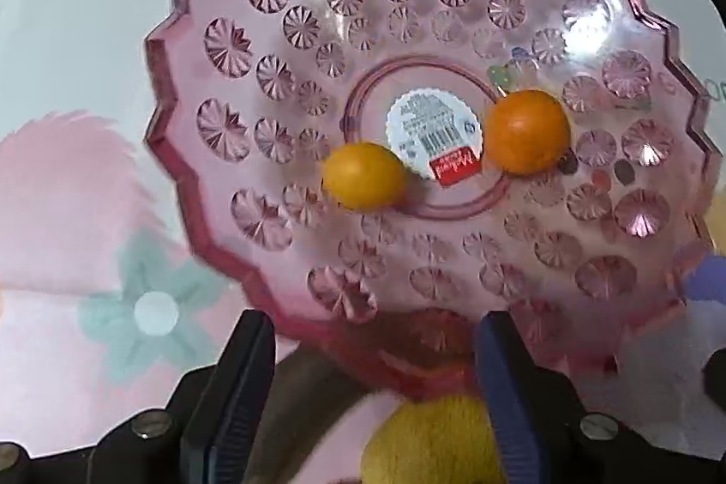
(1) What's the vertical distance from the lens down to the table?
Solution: Roughly 0.244m
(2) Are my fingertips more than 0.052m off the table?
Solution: Yes
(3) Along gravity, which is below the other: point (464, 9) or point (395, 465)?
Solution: Point (464, 9)
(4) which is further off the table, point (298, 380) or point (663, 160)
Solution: Point (663, 160)
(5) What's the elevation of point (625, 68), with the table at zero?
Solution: Roughly 0.043m
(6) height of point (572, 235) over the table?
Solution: Roughly 0.024m
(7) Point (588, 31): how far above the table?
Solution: Roughly 0.039m
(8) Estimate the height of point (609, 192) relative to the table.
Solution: Roughly 0.030m
